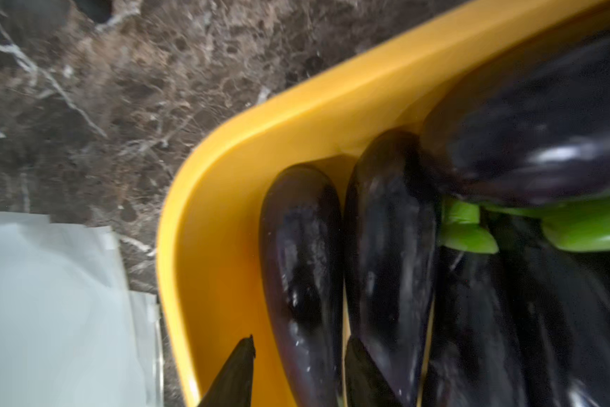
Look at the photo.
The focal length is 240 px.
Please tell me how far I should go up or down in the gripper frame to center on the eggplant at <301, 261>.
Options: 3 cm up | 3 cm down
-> 3 cm up
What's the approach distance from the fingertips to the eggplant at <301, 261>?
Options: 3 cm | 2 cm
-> 2 cm
